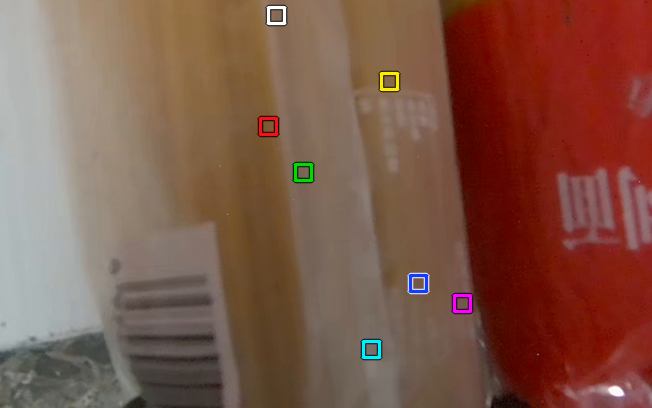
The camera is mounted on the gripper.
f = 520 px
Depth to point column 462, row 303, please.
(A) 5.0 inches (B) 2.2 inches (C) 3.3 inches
(C)
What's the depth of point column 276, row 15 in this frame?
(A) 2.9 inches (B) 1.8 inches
(A)
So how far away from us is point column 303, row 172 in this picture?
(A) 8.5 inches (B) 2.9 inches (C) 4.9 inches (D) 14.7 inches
(B)
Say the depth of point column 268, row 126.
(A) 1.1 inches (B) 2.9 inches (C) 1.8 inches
(B)
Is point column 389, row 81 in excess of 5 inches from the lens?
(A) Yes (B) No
(B)
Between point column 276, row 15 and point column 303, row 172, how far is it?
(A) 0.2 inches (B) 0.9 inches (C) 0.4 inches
(B)
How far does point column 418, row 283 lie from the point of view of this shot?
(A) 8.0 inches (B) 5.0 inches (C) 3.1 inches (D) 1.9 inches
(C)
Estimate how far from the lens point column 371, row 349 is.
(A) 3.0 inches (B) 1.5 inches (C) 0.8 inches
(A)
